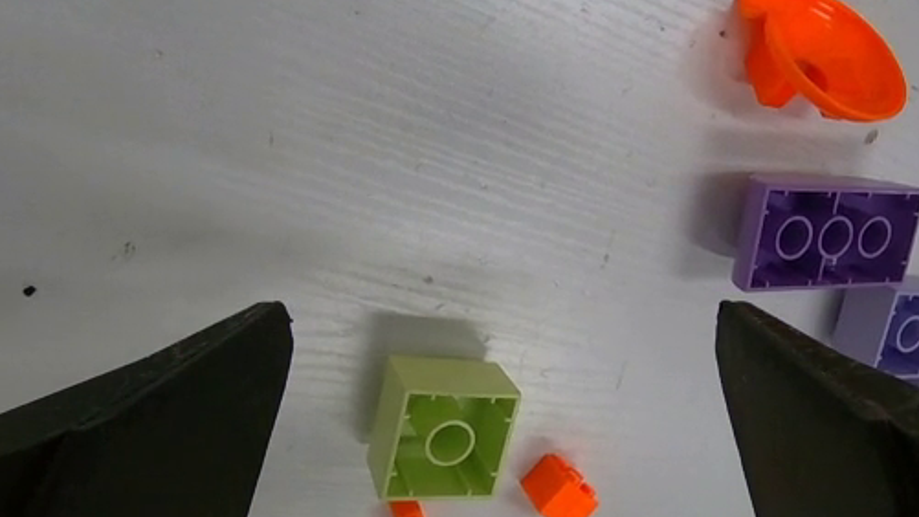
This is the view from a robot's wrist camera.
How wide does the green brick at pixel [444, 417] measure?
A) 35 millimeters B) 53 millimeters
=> A)
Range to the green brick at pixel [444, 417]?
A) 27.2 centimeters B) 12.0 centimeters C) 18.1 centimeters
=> C)
